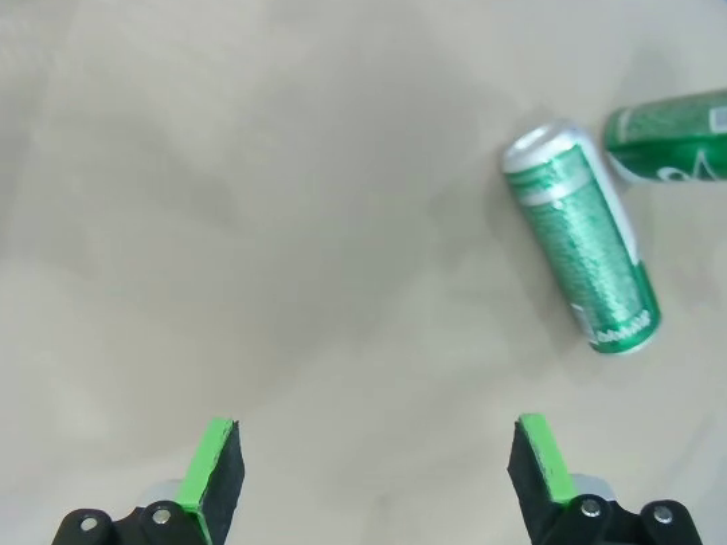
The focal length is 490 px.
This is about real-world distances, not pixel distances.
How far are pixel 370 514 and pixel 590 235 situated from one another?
20.5 centimetres

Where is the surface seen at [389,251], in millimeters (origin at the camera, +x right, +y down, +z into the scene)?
(13, -11, 256)

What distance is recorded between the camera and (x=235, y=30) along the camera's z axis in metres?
0.222

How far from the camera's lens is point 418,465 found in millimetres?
275

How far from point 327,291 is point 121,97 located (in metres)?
0.145

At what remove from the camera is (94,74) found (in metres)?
0.204

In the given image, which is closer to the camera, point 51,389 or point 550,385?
point 51,389

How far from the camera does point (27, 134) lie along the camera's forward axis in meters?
0.197

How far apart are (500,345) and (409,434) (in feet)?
0.247

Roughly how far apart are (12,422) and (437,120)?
0.287 m

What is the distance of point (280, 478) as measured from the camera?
0.828 ft

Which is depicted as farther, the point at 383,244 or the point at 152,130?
the point at 383,244

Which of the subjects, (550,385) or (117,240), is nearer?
(117,240)

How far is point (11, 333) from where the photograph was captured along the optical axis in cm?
20.4

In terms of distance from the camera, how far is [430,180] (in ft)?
0.848

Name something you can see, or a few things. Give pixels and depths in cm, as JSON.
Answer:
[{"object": "upright can", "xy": [696, 152], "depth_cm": 21.5}]

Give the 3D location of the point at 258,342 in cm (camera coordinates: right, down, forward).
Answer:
(-5.3, 3.6, 24.2)

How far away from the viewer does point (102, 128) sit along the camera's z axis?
209mm
